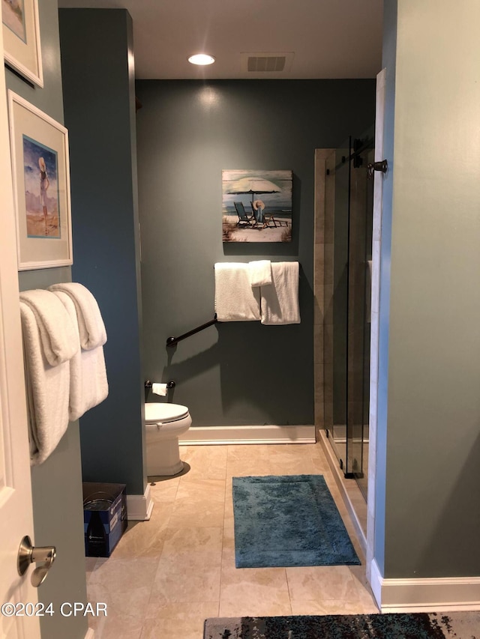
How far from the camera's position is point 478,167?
1962 mm

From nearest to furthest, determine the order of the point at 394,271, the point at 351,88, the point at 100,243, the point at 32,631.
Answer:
the point at 32,631, the point at 394,271, the point at 100,243, the point at 351,88

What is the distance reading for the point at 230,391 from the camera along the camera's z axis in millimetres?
3916

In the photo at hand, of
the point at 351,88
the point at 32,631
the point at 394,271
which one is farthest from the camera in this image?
the point at 351,88

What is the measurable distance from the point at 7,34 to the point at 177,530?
2.34 m

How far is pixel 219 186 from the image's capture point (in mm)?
3723

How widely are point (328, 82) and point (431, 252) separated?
213cm

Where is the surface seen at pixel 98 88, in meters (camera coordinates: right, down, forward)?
(-0.70, -1.14, 2.66)

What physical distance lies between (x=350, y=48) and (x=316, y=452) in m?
2.59

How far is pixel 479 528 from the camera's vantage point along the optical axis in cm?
213

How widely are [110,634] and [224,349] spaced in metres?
2.12

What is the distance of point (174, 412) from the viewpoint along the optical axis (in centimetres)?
339

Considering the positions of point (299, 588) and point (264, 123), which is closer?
point (299, 588)

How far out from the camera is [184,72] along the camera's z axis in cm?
347

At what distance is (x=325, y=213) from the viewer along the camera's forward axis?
3.75 meters

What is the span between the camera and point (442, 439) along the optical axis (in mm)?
2094

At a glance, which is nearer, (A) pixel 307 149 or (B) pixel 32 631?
(B) pixel 32 631

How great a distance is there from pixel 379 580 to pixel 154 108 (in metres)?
3.10

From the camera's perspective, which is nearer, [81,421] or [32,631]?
[32,631]

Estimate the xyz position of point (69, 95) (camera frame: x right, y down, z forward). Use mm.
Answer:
(-844, -1109, 2662)

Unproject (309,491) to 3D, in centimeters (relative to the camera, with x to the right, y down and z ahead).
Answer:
(41, 102, 320)

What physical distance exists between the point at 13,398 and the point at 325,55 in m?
2.99

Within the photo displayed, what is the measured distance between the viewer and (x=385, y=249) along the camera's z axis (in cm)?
205
